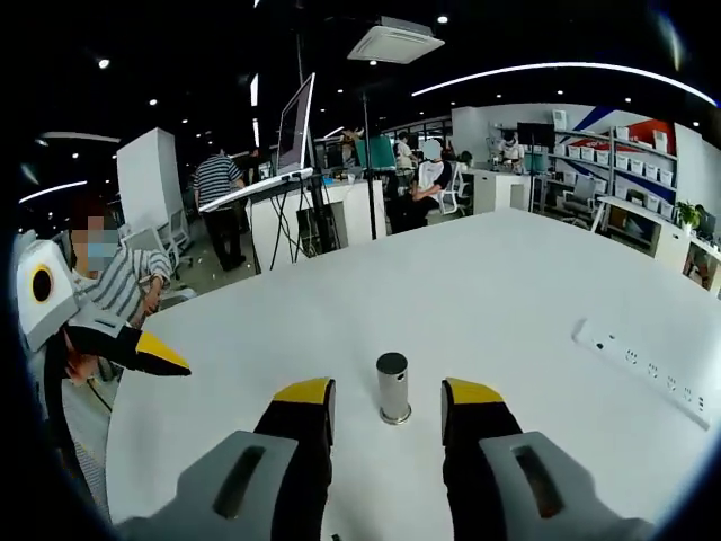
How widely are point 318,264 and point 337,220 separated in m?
1.596

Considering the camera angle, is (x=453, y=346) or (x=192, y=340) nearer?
(x=453, y=346)

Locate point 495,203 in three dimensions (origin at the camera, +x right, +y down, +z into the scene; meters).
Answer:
(1.599, -0.966, 2.811)

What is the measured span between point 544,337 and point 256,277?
473 mm

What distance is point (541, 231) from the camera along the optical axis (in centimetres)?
53.9

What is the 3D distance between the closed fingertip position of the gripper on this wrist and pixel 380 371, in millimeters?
11

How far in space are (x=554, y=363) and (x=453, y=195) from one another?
2.378 m

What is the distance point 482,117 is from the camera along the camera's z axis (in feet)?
14.528

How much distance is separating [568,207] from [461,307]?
460.1 centimetres

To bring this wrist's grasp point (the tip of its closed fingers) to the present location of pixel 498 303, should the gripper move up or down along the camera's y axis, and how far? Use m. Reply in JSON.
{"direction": "up", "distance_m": 0.024}

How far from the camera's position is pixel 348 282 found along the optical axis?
37.3 centimetres

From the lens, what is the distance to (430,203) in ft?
7.137

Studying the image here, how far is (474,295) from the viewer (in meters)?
0.307

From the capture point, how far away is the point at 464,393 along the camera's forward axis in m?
0.086

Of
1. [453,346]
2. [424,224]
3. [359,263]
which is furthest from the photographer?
[424,224]

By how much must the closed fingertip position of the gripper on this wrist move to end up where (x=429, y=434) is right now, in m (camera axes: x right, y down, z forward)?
(0.037, 0.058, 0.022)

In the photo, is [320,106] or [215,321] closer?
[215,321]

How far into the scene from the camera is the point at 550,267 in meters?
0.354

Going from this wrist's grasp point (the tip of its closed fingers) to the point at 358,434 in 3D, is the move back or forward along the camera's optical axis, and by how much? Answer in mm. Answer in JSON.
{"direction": "forward", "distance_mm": 27}

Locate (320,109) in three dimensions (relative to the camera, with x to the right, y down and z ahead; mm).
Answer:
(-1178, -3525, 4081)

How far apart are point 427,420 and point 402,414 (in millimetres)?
22

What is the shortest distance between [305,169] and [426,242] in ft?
1.001

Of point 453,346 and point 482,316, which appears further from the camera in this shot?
point 482,316

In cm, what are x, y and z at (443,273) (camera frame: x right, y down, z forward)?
(10.9, -0.4, 37.4)

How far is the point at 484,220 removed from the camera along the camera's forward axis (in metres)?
0.641

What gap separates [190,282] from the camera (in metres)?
2.261

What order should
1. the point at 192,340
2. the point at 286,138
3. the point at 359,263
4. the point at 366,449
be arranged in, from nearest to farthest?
the point at 366,449
the point at 192,340
the point at 359,263
the point at 286,138
